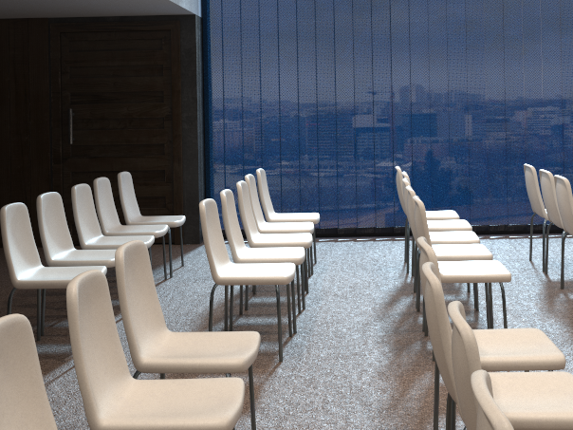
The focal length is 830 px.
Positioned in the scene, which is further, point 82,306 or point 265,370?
point 265,370

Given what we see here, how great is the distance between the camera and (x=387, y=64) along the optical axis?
8.89m

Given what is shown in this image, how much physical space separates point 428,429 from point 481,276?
1.19m

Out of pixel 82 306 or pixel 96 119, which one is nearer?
pixel 82 306

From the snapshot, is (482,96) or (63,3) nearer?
(63,3)

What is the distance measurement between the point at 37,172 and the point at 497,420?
825cm

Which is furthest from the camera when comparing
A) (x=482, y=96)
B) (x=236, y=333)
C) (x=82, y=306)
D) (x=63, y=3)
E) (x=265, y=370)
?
(x=482, y=96)

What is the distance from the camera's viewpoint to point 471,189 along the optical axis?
8956mm

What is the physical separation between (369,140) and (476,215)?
1.42 m

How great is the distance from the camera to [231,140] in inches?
360

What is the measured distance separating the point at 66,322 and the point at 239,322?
3.95 feet

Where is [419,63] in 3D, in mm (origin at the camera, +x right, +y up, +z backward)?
(1446, 1640, -8851)

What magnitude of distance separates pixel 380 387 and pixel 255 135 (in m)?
5.10

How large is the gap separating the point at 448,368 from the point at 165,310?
380 centimetres

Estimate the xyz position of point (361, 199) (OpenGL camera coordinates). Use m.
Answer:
(0.82, 0.17, -9.10)

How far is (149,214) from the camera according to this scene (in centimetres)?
913

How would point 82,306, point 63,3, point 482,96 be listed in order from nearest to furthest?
point 82,306 < point 63,3 < point 482,96

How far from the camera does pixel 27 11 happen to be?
838cm

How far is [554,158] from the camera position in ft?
29.1

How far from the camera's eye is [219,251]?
208 inches

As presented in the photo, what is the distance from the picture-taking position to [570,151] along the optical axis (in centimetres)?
882

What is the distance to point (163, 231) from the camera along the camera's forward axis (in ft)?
22.9

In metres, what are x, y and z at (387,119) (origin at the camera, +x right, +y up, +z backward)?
(1.10, 1.04, -8.98)
